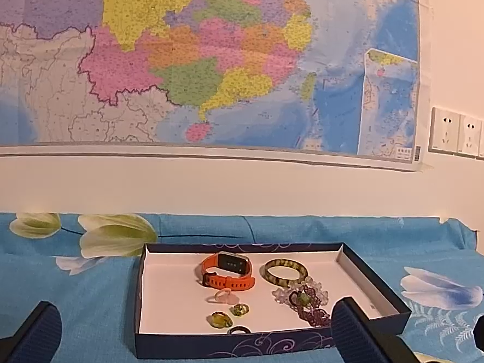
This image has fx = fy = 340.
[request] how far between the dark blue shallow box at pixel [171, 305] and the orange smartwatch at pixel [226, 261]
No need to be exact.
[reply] 11 cm
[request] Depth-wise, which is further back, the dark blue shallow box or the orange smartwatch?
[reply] The orange smartwatch
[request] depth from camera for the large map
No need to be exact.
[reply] 43 cm
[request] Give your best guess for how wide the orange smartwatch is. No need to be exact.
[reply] 7 cm
